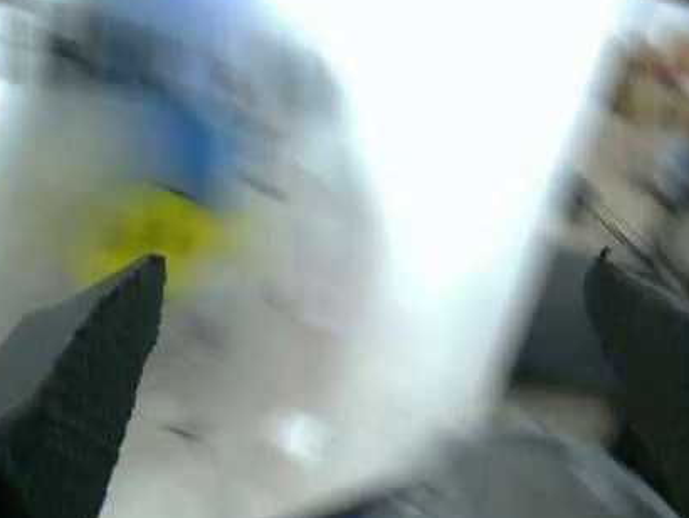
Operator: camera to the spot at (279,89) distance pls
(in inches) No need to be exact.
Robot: The depth is 15 inches.
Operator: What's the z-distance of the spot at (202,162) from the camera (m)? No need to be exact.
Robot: Maybe 0.36 meters.
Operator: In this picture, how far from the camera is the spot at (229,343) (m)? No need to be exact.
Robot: Depth: 0.44 meters.
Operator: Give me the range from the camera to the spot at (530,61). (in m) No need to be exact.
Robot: Estimated at 0.55 meters.
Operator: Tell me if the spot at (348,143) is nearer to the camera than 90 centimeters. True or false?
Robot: true
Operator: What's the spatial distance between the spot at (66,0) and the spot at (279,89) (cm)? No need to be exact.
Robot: My estimate is 15 centimeters.
